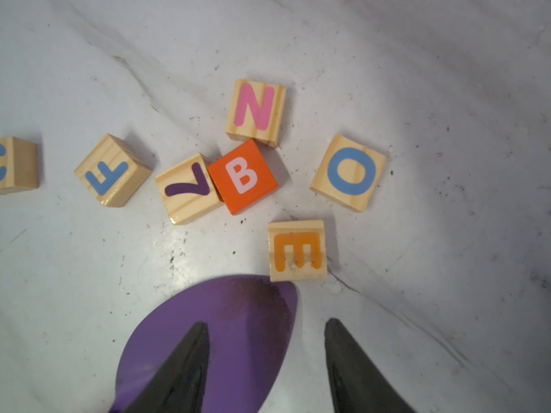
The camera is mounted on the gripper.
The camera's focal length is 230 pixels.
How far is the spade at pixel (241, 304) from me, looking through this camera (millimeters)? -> 124
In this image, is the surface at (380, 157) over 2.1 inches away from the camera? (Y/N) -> Y
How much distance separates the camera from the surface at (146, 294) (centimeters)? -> 13.9
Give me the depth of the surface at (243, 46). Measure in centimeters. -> 14.5
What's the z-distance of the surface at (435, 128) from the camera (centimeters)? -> 13.6
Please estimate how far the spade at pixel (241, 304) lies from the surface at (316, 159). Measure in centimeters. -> 8.7
